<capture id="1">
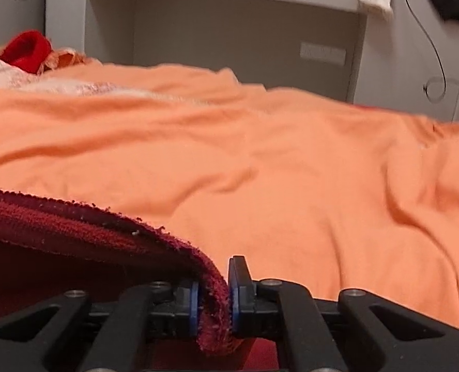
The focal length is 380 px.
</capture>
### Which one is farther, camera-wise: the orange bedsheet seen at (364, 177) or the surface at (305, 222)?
The farther one is the orange bedsheet seen at (364, 177).

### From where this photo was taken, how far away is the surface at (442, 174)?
Depth: 0.389m.

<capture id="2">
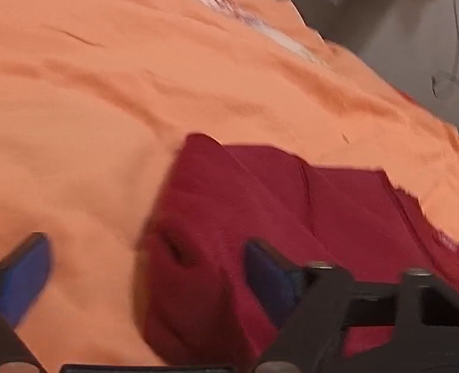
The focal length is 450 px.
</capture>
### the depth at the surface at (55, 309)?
0.142m from the camera.

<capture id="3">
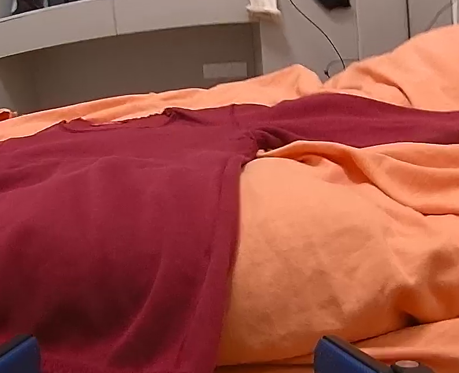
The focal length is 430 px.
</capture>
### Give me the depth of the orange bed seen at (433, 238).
Looks like 0.246m.

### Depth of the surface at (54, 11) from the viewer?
Looks like 1.858m.

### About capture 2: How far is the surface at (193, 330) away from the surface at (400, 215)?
About 0.254m.

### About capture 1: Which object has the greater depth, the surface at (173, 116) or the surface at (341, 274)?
The surface at (173, 116) is further.

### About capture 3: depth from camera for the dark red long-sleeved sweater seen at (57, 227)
It's about 0.254m away.

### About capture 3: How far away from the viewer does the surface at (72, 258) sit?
That's 0.239m.

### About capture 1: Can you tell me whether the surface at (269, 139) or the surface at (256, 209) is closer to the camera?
The surface at (256, 209) is closer to the camera.

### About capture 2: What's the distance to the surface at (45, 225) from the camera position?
Approximately 0.164m.

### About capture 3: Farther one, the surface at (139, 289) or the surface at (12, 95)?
Looks like the surface at (12, 95).

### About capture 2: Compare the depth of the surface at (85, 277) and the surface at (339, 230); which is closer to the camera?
That would be the surface at (85, 277).

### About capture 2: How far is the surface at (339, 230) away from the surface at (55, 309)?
Around 0.205m.

